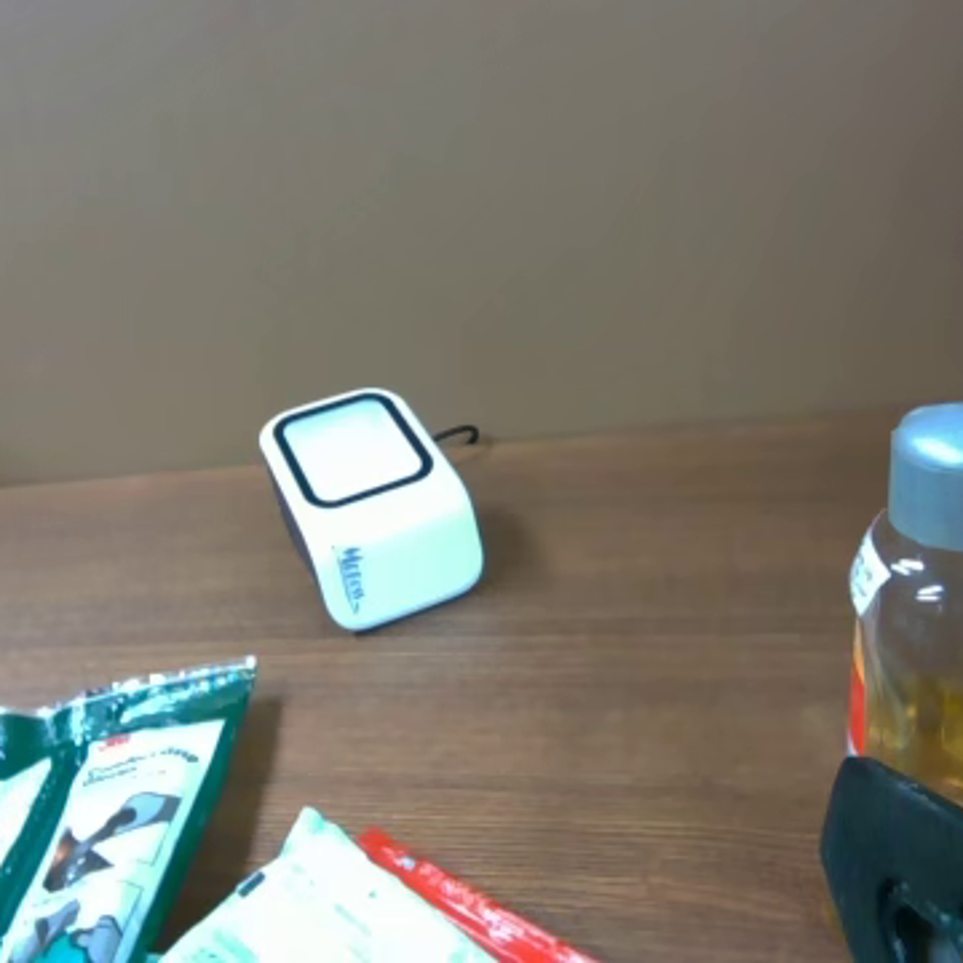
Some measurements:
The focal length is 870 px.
Scanning upward from the bottom edge of the image, which of the white barcode scanner or the long green packet at (108, 801) do you hit first? Format: JSON Answer: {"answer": "the long green packet"}
After rotating the image a quarter turn to the left, would the pale teal pack sit above or below the yellow bottle at (950, 629)? Format: JSON Answer: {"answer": "below"}
A tight bounding box around the white barcode scanner must grow to also include the long green packet at (108, 801). Which side edge has to be pushed outward, the left or right one? Format: JSON Answer: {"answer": "left"}
Scanning the photo from the right edge inward, does the yellow bottle at (950, 629) show up later than the pale teal pack? Format: JSON Answer: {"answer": "no"}
A point one quarter of the way from the white barcode scanner toward the long green packet at (108, 801) lies on which side of the white barcode scanner, left or right? Format: JSON Answer: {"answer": "left"}
Reading the image from its top edge downward, does the pale teal pack come after the white barcode scanner? Format: JSON Answer: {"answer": "yes"}
